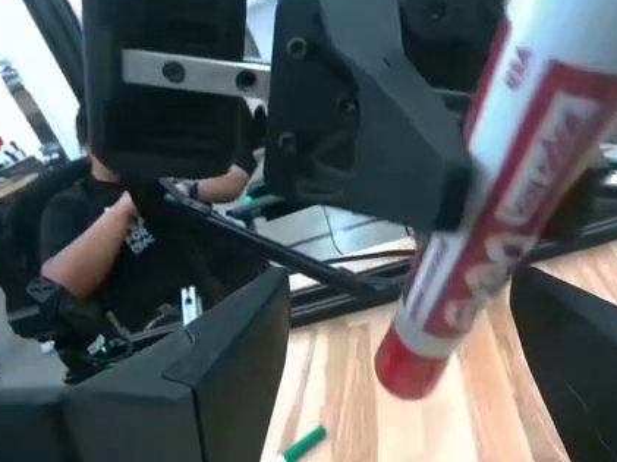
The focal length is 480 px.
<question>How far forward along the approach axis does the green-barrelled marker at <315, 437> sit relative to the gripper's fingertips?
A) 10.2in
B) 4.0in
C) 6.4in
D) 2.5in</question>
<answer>A</answer>
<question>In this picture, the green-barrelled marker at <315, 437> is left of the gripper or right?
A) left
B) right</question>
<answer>A</answer>
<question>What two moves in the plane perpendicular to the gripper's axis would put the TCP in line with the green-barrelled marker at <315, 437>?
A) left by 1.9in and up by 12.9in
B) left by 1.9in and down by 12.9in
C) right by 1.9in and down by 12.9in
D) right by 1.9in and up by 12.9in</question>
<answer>B</answer>
